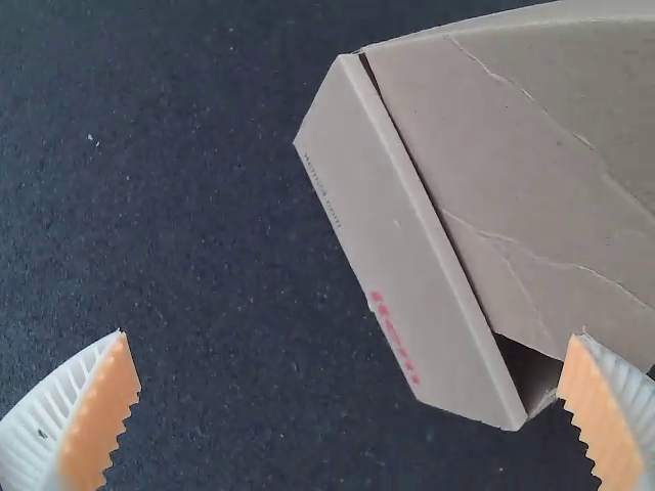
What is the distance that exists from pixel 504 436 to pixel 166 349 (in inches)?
6.37

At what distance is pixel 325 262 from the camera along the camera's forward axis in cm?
24.2

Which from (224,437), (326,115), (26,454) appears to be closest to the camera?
(26,454)

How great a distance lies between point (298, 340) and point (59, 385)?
14.0cm

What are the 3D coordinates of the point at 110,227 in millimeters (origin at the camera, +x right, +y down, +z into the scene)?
(-103, -12, 220)

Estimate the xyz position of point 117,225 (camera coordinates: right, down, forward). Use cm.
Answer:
(-10.0, -1.3, 22.1)

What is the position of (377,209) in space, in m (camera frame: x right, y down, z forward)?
(0.008, -0.016, 0.191)

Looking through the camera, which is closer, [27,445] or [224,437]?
[27,445]

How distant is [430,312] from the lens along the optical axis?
19.0 cm

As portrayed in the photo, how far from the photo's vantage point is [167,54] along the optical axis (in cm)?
23.5

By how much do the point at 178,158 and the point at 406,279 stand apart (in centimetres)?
11.2

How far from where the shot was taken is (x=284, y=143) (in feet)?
0.800

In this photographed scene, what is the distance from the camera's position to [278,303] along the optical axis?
0.235 metres

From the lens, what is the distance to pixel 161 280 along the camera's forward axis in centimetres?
22.4

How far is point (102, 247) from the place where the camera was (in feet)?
0.717

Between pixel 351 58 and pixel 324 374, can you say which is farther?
pixel 324 374

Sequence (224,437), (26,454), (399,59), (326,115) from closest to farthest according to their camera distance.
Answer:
(26,454), (399,59), (326,115), (224,437)

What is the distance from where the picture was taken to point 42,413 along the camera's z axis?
93 mm

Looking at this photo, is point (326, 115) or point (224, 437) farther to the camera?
point (224, 437)

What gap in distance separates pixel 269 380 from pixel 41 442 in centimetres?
14.8

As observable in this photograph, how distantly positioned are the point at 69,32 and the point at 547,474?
1.082 feet

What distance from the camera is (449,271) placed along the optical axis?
0.167m

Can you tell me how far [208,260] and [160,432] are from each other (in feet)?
0.252
